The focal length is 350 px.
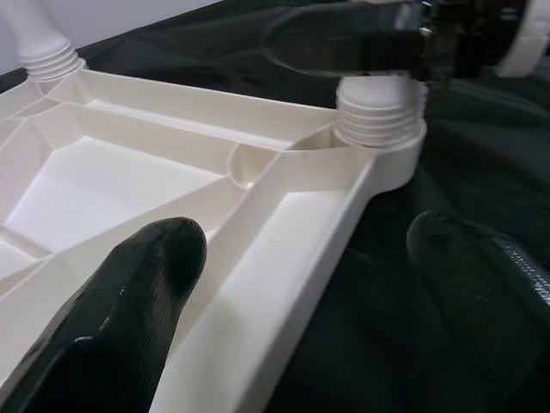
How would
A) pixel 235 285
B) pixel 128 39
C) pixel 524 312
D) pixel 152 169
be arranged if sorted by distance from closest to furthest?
pixel 524 312 → pixel 235 285 → pixel 152 169 → pixel 128 39

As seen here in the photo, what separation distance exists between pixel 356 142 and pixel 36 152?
0.25 metres

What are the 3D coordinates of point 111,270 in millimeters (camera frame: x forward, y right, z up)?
(67, -32, -12)

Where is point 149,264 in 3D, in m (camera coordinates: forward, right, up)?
(0.069, -0.026, -0.012)

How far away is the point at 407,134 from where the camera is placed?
196 mm

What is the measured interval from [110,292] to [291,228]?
0.451 feet

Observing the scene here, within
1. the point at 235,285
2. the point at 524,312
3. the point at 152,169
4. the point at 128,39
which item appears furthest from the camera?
the point at 128,39

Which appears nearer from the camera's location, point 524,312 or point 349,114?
point 524,312

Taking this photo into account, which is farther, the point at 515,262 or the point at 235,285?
the point at 235,285

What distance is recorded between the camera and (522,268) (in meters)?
0.06

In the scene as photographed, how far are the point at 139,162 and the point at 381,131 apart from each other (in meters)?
0.18

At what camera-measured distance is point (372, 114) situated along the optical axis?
0.613 ft

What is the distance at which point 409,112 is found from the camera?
0.19 m

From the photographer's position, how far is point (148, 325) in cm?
6.5

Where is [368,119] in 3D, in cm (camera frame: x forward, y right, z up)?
(18.9, 4.8, 4.6)

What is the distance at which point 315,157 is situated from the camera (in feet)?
0.67

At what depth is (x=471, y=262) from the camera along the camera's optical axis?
74mm

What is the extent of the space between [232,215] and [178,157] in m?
0.10

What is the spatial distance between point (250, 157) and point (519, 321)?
178mm

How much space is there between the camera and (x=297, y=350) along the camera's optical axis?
158 millimetres

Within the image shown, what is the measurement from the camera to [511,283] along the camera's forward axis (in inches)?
2.53

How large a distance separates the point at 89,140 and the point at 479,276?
1.052 feet
